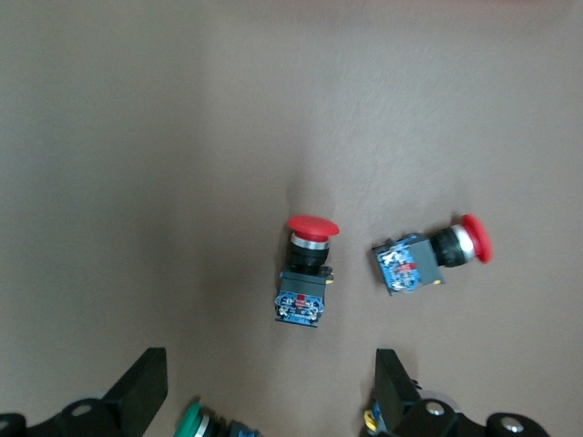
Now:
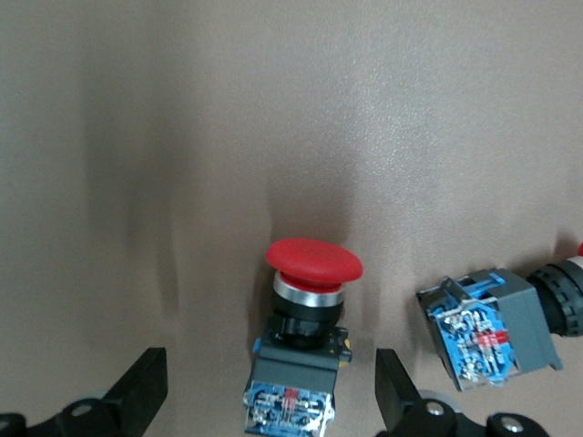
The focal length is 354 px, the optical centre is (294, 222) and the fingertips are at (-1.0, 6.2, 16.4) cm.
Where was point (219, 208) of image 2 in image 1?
[258, 198]
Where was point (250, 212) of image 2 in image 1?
[276, 201]
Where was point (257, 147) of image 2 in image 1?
[281, 165]
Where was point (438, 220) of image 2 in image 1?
[384, 205]
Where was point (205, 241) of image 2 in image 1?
[250, 218]
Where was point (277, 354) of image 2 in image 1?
[293, 276]
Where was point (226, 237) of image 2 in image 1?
[263, 215]
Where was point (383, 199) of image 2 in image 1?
[353, 193]
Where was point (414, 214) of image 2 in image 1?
[370, 202]
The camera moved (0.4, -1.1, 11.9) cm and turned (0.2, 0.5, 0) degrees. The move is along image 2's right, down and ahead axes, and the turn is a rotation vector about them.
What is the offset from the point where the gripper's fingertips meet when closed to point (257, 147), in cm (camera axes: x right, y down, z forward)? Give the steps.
In image 1: (281, 165)
Lens distortion: small
With the camera's turn undone = (281, 165) rotated by (-0.2, -0.5, 0) degrees = (278, 166)
Shift in x = 278 − 257 = 21 px
Pixels from centre = 278 − 294 = -16 px
Depth = (focal length × move right − pixels from centre × move ahead) / shift = (354 × 0.4 − (-16) × 11.9) / 21 = (141.6 − (-190.4)) / 21 = 332 / 21 = 15.8 cm
Right of the camera = (x − centre x) × depth / focal length = (257 − 294) × 15.8 / 354 = -1.7 cm
Down from the camera = (y − centre y) × depth / focal length = (147 − 222) × 15.8 / 354 = -3.3 cm
From the fingertips = (right, down, depth) − fingertips = (-1.7, -3.3, 15.8) − (-1.0, 6.2, 16.4) = (-0.7, -9.5, -0.6) cm
Between the fingers? no
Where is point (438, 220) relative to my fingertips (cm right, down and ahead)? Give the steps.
In image 1: (384, 205)
Lens distortion: small
With the camera's turn undone = (384, 205) rotated by (-0.2, -0.5, 0) degrees = (381, 206)
Shift in x = 381 − 438 = -57 px
Pixels from centre = 381 − 294 = 87 px
Depth = (focal length × move right − pixels from centre × move ahead) / shift = (354 × 0.4 − 87 × 11.9) / (-57) = (141.6 − 1035.3) / (-57) = -893.7 / (-57) = 15.7 cm
Right of the camera = (x − centre x) × depth / focal length = (438 − 294) × 15.7 / 354 = 6.4 cm
Down from the camera = (y − centre y) × depth / focal length = (220 − 222) × 15.7 / 354 = -0.1 cm
From the fingertips = (right, down, depth) − fingertips = (6.4, -0.1, 15.7) − (-1.0, 6.2, 16.4) = (7.4, -6.3, -0.7) cm
Between the fingers? no
